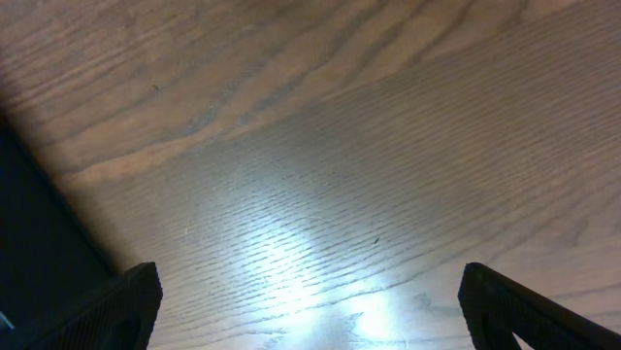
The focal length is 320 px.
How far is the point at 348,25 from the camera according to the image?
0.213 metres

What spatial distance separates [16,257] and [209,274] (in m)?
0.130

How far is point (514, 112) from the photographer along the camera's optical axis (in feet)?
0.736

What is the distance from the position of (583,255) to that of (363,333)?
0.629 ft

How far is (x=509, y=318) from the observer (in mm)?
73

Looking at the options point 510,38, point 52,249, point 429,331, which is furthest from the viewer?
point 429,331

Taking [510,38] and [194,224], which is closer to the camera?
[510,38]

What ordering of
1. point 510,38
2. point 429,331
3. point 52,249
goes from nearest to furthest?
point 510,38 → point 52,249 → point 429,331

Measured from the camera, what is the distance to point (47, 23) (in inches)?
8.70

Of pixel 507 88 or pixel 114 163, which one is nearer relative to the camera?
pixel 507 88

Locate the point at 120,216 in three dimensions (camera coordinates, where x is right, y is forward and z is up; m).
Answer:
(-0.155, 0.260, -0.035)

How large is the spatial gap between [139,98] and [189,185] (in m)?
0.074

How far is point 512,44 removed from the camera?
0.696 feet

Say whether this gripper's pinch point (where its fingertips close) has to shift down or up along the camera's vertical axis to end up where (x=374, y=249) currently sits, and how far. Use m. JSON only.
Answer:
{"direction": "down", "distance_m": 0.027}

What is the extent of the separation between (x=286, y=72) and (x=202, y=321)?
22.9cm

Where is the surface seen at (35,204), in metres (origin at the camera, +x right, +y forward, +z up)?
(-0.207, 0.237, -0.024)

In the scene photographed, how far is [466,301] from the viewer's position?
0.094 m

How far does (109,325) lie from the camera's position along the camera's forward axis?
73 millimetres

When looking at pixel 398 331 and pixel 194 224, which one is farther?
pixel 398 331

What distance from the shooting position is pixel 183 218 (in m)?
0.258

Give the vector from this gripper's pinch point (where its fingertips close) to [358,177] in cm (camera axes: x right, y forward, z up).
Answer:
(3.9, 14.7, 3.2)

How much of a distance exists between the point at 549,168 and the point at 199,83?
267mm

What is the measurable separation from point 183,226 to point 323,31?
186mm

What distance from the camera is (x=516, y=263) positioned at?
256 mm

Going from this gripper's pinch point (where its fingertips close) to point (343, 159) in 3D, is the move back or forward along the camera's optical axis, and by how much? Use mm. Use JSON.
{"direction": "forward", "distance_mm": 144}

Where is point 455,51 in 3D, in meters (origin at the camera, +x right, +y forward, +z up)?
(0.102, 0.215, 0.084)

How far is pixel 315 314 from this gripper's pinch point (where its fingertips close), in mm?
204
